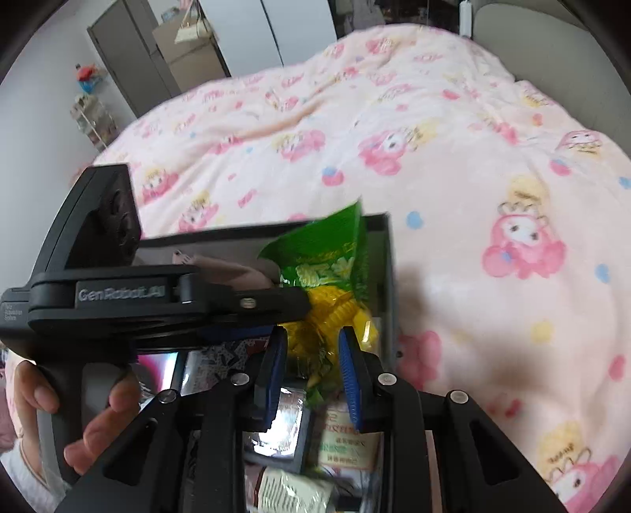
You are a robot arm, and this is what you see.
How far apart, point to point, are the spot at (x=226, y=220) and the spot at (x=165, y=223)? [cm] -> 13.7
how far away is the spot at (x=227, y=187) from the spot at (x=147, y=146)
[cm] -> 52.8
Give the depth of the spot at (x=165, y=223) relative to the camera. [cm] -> 34.9
